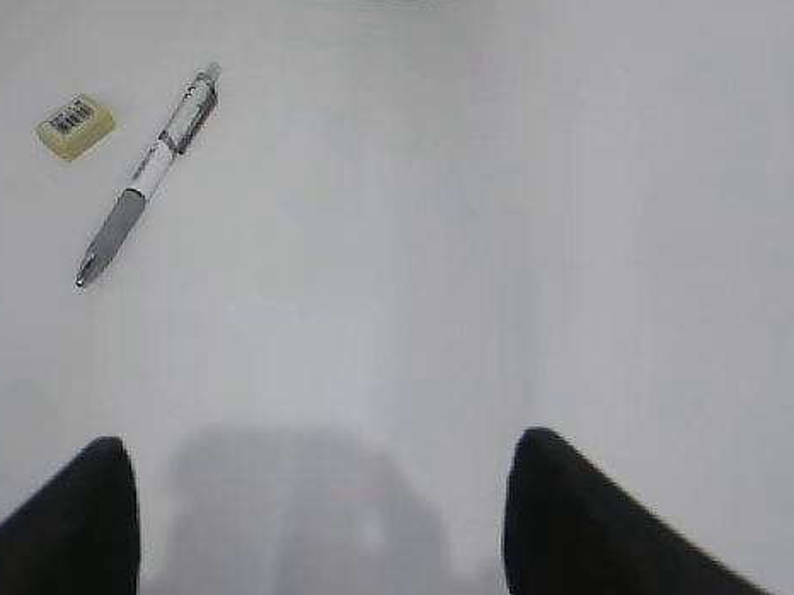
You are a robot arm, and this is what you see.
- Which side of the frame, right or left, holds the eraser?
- left
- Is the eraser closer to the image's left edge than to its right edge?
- yes
